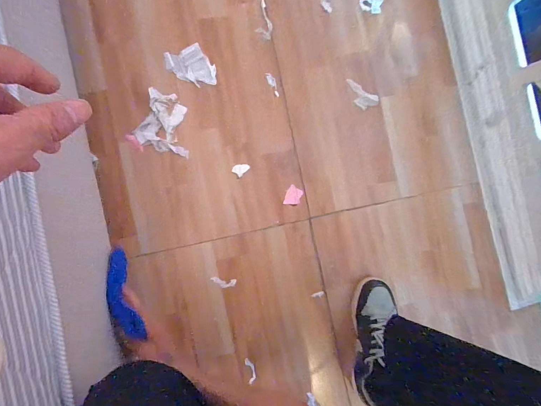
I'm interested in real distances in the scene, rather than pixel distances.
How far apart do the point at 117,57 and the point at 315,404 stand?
85.9cm

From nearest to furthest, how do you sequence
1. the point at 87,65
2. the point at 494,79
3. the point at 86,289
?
the point at 86,289
the point at 87,65
the point at 494,79

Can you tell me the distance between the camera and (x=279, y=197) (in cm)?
63.3

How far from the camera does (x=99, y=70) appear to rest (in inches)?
22.85

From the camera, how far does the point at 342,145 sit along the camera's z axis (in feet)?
2.200

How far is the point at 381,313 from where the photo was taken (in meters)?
0.591

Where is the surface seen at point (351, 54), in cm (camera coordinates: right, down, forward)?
(18.7, -34.7, 68.5)

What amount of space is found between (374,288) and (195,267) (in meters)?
0.385

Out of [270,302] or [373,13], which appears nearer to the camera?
[270,302]

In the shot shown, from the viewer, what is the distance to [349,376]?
631mm

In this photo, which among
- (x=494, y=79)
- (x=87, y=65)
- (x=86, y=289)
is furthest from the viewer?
(x=494, y=79)

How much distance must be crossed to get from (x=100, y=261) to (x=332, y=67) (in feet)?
2.052

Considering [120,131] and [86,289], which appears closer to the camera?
[86,289]

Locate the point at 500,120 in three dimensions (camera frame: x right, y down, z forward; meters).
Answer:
(0.517, -0.185, 0.680)

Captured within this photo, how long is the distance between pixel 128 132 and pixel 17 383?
48.6cm

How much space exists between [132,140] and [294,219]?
1.271 ft

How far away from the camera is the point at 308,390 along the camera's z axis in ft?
1.992

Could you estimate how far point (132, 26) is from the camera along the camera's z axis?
603 mm

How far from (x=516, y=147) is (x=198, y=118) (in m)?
0.712

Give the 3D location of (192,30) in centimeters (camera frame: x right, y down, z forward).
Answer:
(-17.2, -37.4, 61.5)

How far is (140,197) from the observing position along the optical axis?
0.573 m

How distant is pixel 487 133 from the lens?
702mm

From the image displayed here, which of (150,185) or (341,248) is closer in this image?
(150,185)
